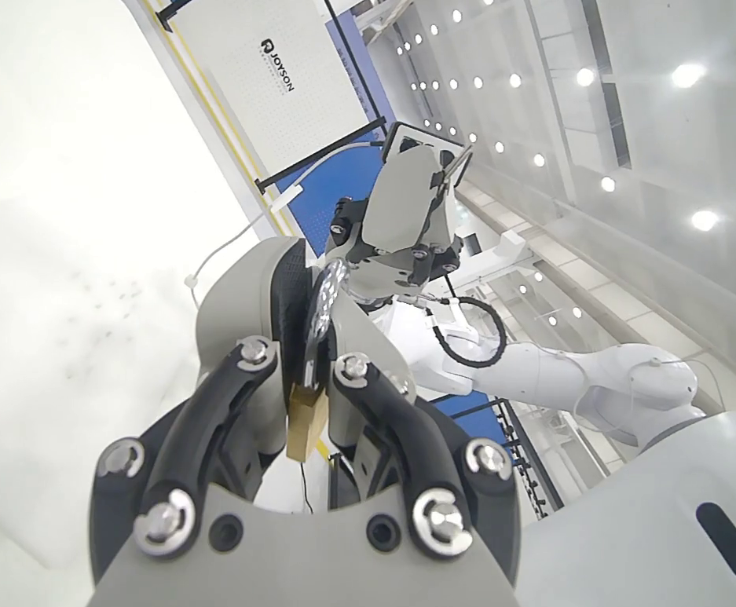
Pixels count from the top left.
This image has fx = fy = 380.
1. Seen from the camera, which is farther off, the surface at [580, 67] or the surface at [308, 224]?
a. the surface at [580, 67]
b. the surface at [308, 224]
a
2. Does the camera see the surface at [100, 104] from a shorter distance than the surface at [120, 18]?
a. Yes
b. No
a
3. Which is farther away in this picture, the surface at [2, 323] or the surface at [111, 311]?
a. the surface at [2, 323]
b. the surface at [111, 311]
b
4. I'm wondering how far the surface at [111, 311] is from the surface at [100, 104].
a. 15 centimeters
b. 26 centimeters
b
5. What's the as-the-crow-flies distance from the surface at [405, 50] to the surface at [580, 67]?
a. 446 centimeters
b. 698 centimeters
a
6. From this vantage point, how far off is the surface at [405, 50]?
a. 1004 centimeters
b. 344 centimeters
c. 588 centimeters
a
